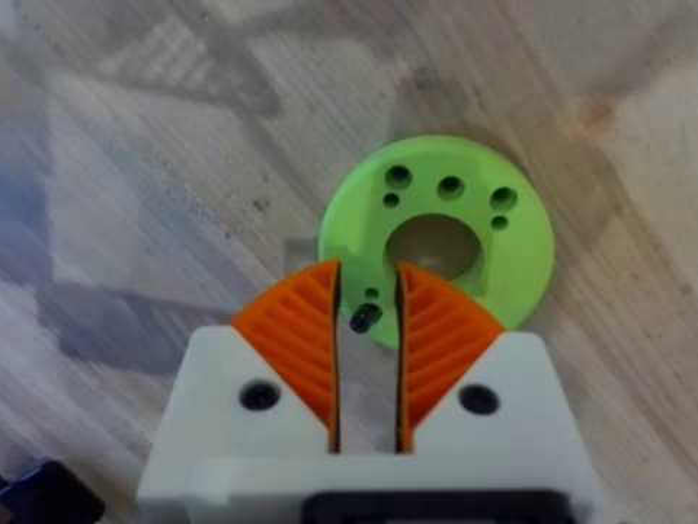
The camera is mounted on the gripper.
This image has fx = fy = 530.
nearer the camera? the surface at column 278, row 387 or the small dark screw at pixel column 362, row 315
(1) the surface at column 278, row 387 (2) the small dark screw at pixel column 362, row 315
(1)
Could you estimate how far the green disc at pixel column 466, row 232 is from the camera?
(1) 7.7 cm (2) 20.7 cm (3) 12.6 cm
(2)
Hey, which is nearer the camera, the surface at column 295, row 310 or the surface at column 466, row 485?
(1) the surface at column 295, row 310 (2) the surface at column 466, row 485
(2)
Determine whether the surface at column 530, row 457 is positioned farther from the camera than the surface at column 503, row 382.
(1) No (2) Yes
(1)
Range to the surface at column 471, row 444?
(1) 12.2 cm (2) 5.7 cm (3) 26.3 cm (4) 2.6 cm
(1)
